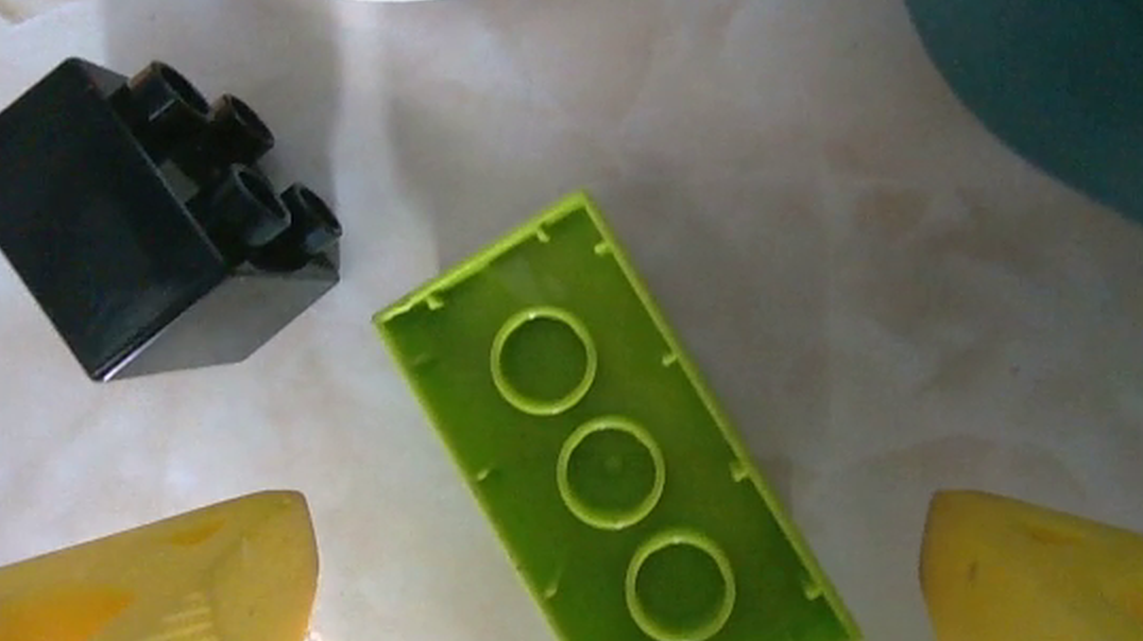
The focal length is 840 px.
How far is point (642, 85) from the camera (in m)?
0.119
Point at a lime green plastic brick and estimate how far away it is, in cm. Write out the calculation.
Location: (687, 601)
Opposite edges: (507, 547), (723, 415)
Size in the image = √((723 - 507)² + (547 - 415)²) = 253 px
Physical size ≈ 3.1 cm
Depth = focal length · physical size / size in the image = 840 · 3.1 / 253 = 10.3 cm
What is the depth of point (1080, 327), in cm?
11.2
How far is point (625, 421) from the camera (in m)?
0.102
